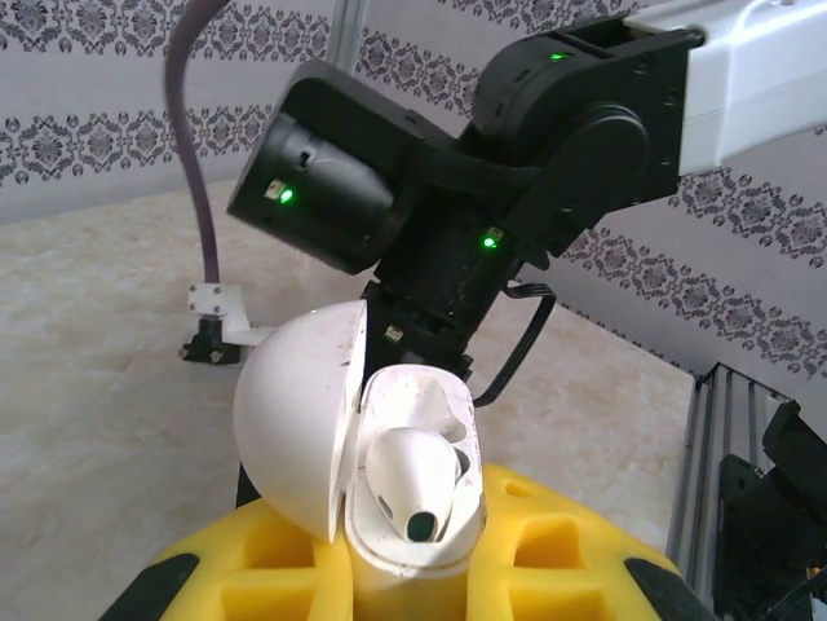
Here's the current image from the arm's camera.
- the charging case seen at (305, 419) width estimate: 4 cm
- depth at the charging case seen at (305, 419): 7 cm
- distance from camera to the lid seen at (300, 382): 7 cm
